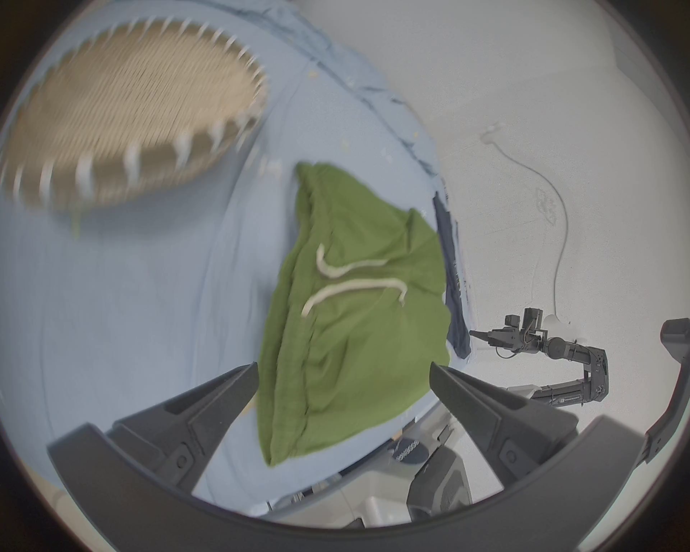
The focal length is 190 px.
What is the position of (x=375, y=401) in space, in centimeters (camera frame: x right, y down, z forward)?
(3.8, 15.9, 20.9)

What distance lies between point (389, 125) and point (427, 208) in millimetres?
346

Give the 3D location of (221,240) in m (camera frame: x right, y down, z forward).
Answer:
(-0.114, -0.034, 0.152)

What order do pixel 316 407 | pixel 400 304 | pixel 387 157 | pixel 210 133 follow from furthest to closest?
pixel 387 157
pixel 400 304
pixel 316 407
pixel 210 133

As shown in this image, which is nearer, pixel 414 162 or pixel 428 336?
pixel 428 336

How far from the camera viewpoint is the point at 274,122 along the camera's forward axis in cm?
21.2

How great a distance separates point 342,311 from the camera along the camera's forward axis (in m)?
0.205

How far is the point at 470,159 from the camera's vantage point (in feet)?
3.193

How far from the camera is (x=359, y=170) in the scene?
0.348 metres

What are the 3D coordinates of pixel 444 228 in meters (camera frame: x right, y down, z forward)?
(0.423, -0.209, 0.727)

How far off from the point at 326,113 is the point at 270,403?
1.591 ft

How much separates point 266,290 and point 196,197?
0.114 meters

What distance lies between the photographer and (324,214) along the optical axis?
0.717ft

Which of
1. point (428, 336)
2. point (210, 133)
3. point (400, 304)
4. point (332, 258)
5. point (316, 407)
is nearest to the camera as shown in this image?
point (210, 133)

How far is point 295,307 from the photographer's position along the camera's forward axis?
0.165 meters

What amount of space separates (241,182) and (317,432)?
0.870ft

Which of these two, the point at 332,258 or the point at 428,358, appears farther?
the point at 428,358

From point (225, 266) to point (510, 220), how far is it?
121.5 centimetres

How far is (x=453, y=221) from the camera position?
936 mm

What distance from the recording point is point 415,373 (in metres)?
0.304

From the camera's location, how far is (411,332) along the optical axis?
340 millimetres

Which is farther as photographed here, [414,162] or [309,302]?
[414,162]

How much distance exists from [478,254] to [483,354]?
536 mm
